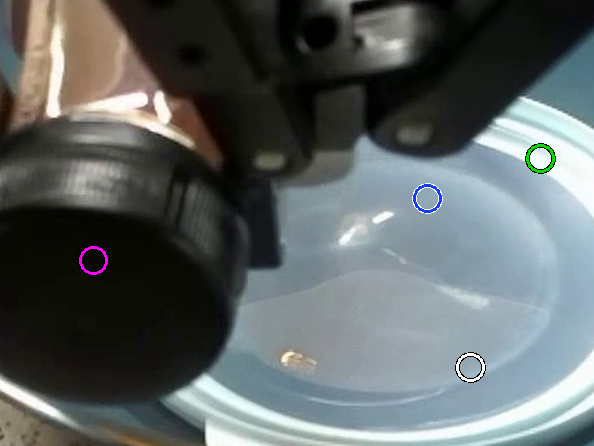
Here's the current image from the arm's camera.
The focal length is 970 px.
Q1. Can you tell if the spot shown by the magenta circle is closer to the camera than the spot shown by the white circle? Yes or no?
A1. yes

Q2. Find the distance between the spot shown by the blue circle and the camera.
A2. 34.4 centimeters

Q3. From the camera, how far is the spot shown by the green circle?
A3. 34.1 centimeters

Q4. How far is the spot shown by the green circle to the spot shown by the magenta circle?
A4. 24.0 centimeters

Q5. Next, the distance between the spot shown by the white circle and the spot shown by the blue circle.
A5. 6.9 centimeters

